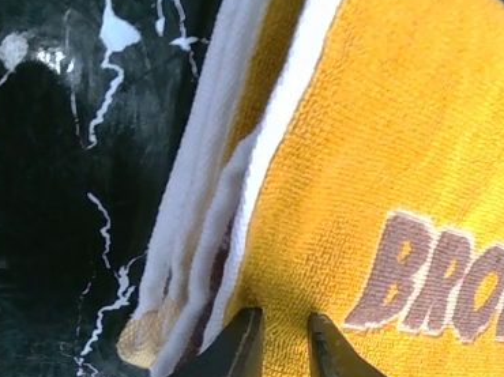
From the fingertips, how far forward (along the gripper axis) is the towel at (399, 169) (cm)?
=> Approx. 3.1 centimeters.
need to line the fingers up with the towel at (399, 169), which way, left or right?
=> Right for the towel at (399, 169).
